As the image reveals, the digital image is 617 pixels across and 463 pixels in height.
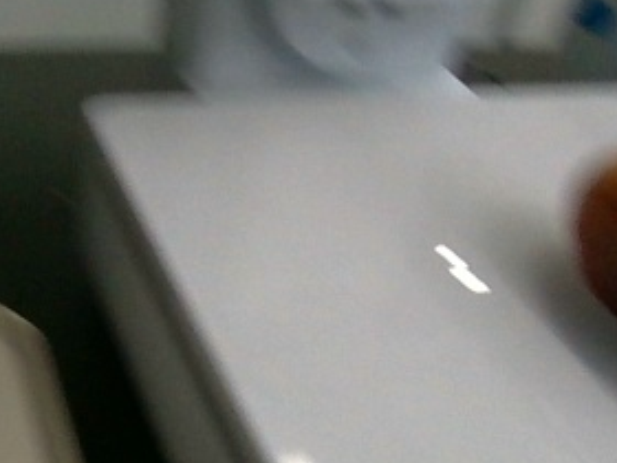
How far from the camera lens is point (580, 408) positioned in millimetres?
293

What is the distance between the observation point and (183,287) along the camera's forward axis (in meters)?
0.313

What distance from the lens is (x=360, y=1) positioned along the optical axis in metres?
0.475

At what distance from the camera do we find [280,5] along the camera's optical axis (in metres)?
0.480

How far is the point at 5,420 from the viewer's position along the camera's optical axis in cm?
35.2

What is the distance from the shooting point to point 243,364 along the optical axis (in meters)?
0.283

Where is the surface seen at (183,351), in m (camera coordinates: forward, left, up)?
(0.303, 0.043, -0.042)

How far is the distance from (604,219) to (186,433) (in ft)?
0.544

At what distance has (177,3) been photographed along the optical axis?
0.507m

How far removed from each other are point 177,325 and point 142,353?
1.92 inches

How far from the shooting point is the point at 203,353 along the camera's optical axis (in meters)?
0.288

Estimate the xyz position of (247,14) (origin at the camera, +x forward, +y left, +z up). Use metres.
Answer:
(0.494, 0.034, 0.117)

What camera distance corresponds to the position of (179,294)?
0.311m

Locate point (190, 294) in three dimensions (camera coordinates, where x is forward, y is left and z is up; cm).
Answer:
(31.0, 4.2, -2.2)
